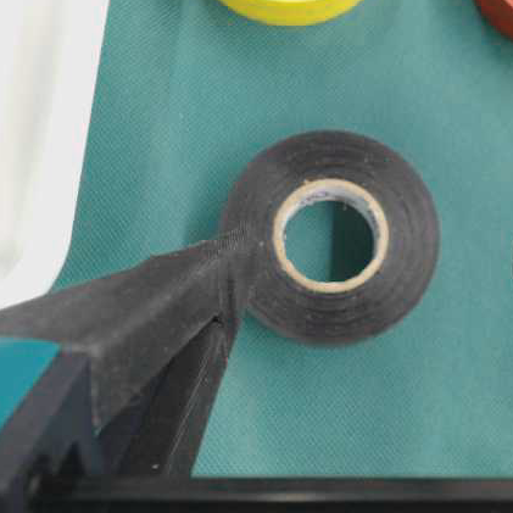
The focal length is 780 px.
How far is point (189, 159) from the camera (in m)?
0.26
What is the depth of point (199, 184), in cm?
25.9
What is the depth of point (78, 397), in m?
0.09
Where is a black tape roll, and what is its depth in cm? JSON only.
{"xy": [317, 166], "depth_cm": 24.7}
